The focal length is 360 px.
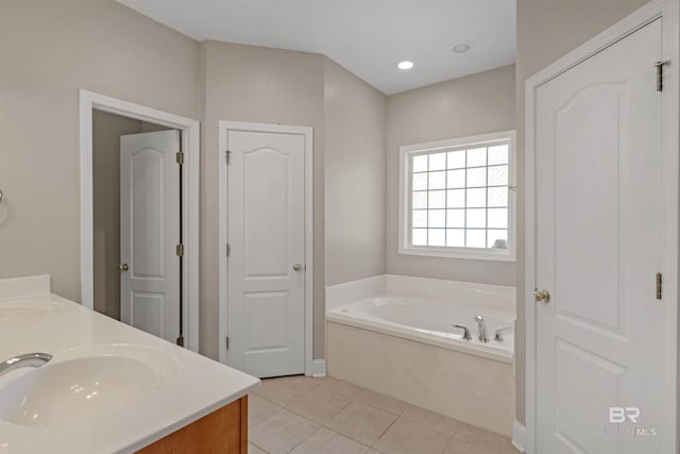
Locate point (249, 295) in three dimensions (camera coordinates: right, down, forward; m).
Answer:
(-0.73, 0.55, 2.87)

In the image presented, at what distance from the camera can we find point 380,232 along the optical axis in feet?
12.5

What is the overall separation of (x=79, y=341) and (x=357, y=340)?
2.02 metres

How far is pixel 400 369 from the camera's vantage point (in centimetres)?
258

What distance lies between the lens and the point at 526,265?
194 centimetres

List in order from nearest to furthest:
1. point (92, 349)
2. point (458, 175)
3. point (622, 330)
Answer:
point (92, 349) < point (622, 330) < point (458, 175)

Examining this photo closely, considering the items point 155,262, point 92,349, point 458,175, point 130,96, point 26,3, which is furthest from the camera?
point 458,175

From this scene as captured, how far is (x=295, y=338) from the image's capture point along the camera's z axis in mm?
2961

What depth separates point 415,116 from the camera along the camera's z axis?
12.1 feet

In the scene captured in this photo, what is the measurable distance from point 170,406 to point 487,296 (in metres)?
3.00

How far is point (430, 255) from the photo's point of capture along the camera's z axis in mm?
3582

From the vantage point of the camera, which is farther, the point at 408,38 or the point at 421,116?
the point at 421,116

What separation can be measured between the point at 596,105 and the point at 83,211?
2697mm

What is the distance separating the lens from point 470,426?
7.34 ft

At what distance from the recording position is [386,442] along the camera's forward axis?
6.73ft

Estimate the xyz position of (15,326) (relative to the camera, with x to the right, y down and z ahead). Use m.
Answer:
(-1.18, 0.36, 1.29)

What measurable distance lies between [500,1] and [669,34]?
53.4 inches

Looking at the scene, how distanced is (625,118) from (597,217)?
401 millimetres

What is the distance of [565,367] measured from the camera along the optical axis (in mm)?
1687

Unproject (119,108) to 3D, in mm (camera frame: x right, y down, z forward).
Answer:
(-1405, -752, 2271)

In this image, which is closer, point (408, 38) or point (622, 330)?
point (622, 330)

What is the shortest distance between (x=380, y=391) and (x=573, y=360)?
55.8 inches

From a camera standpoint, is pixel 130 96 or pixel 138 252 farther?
pixel 138 252
